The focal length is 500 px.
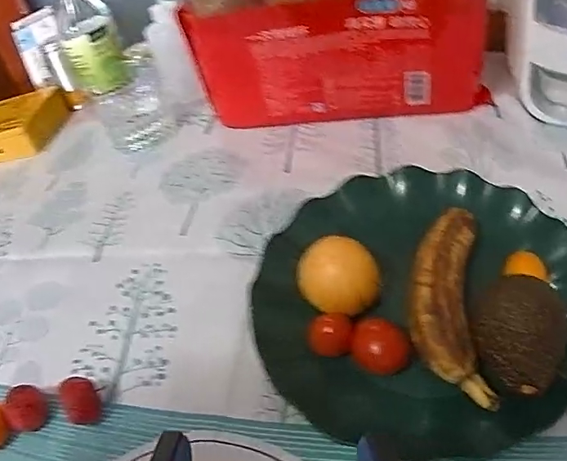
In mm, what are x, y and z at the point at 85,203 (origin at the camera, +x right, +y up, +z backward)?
(-207, 34, -497)

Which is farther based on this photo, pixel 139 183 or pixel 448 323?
pixel 139 183

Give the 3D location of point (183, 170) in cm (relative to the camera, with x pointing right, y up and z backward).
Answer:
(-10.1, 6.3, -50.2)

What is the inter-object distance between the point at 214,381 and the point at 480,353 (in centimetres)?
17.5

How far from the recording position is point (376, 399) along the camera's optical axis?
0.28 m

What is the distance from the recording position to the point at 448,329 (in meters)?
0.28

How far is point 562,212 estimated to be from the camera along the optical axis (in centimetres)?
37.6

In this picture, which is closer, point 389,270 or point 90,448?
point 90,448

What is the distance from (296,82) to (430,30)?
0.14 meters

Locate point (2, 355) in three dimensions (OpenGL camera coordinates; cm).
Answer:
(-24.4, -10.0, -37.3)

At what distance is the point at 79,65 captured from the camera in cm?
59.6

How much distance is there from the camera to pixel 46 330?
1.258ft

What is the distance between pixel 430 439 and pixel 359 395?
0.05m

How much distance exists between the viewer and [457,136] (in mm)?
468

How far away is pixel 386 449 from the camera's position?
0.10 metres

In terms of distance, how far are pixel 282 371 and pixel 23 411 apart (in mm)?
191

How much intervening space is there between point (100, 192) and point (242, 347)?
0.26 m

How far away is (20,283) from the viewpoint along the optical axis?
1.417 feet

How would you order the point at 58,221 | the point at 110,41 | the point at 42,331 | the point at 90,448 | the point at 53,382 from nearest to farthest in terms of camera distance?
the point at 90,448, the point at 53,382, the point at 42,331, the point at 58,221, the point at 110,41

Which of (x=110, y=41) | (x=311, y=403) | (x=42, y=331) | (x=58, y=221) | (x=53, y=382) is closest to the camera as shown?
(x=311, y=403)

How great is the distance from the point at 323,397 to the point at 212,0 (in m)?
0.34

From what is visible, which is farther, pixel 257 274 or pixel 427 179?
pixel 427 179

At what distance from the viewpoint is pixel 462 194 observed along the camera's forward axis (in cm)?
38.1
